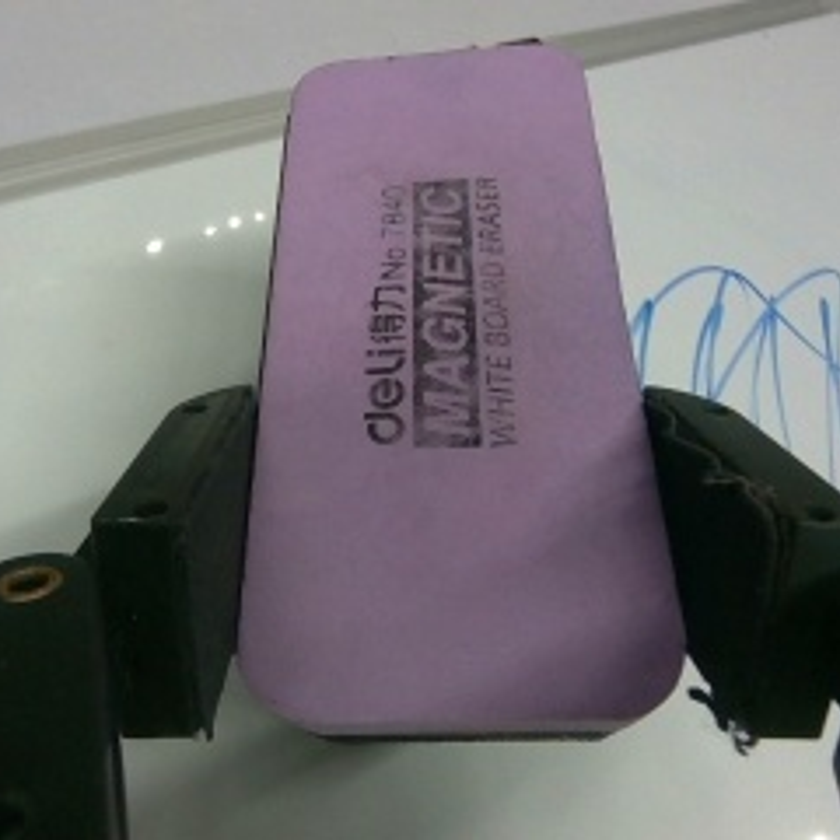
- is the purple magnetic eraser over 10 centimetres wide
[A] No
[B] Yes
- [A]
